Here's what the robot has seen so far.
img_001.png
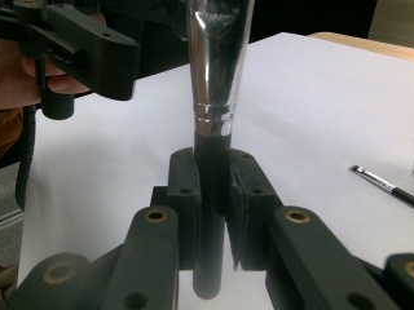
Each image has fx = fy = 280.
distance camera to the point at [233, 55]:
67 mm.
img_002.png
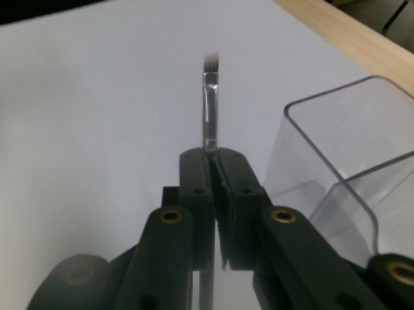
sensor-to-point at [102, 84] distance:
301 mm.
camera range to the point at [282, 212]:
70 mm.
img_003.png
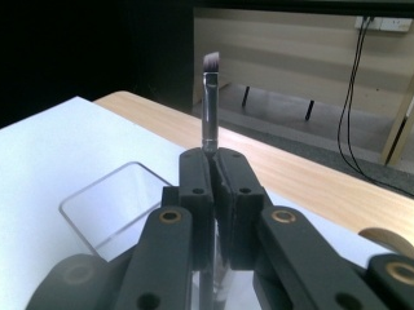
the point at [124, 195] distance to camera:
198 mm.
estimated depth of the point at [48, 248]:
259 mm.
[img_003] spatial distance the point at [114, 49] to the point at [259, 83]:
830 mm.
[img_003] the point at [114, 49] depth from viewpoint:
929 mm.
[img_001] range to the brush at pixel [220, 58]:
67 mm.
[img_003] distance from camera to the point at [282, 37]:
1310 mm.
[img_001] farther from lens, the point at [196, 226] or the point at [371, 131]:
The point at [371, 131].
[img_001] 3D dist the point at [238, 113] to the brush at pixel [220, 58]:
286 mm.
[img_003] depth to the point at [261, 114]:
1797 mm.
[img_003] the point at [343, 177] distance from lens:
356 mm.
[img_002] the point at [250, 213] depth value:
73 mm.
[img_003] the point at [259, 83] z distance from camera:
1513 mm.
